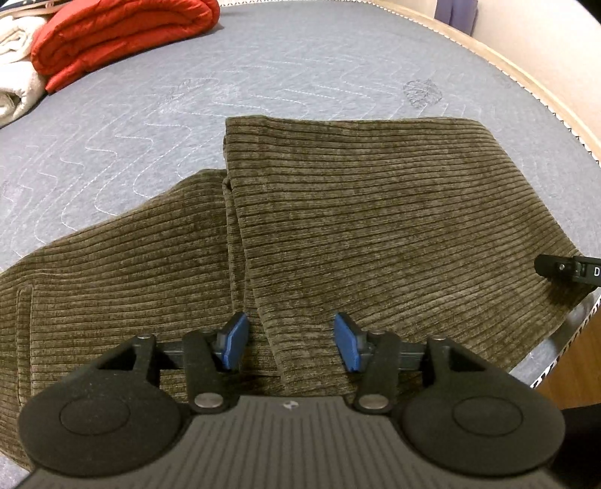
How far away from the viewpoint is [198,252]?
163mm

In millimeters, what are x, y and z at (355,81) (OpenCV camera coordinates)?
(77, -233, 320)

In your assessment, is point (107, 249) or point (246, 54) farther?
point (246, 54)

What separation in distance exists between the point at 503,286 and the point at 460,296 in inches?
1.62

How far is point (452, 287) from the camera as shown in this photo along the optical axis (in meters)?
0.161

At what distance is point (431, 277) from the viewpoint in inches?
6.54

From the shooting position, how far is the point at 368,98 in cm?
29.3

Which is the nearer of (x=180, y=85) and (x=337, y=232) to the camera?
(x=337, y=232)

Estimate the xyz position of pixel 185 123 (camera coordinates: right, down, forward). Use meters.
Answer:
(-0.119, -0.138, 0.256)

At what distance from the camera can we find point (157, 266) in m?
0.159

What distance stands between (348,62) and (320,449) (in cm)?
46.4

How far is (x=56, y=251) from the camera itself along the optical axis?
15.3 cm

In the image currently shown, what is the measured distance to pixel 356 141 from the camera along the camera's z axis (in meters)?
0.186

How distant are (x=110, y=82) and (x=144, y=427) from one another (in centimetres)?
56.5

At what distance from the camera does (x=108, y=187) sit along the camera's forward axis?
0.684 ft

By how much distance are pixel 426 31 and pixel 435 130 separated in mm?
717

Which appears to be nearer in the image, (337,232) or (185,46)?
(337,232)

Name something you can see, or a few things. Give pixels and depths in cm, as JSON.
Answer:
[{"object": "pants", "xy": [375, 210], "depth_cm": 17.7}]
